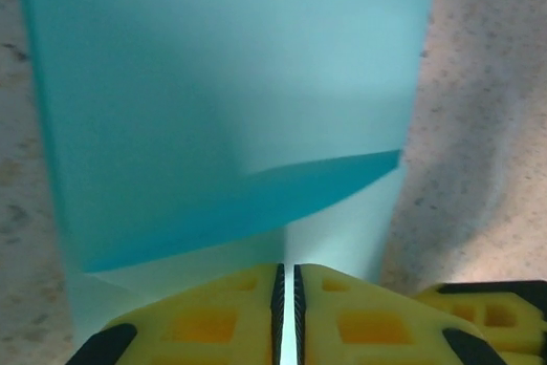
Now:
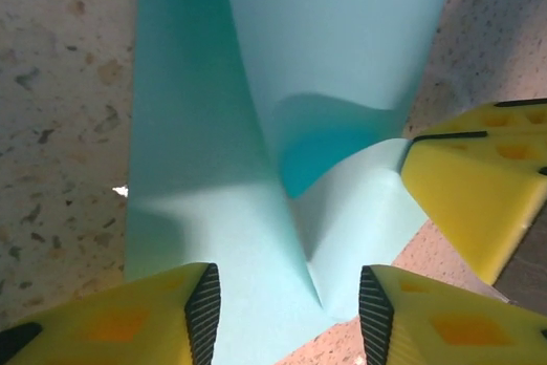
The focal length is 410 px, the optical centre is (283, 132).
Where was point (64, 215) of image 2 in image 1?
out of view
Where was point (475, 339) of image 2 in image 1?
on the gripper
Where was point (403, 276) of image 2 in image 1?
on the gripper
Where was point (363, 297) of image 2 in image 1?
on the gripper
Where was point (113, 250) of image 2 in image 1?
[52, 344]
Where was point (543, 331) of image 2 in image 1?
on the gripper
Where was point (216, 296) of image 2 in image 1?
on the gripper
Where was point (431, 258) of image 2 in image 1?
hidden
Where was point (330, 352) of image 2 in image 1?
out of view
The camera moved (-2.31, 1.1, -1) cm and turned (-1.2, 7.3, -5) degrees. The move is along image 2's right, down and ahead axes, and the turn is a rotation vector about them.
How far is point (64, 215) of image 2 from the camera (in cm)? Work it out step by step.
Match in image 1: out of view, so can't triangulate
Depth ≈ 7.2 cm
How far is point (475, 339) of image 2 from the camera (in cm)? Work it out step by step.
Match in image 1: it moves with the camera, so can't triangulate
Depth ≈ 6.3 cm
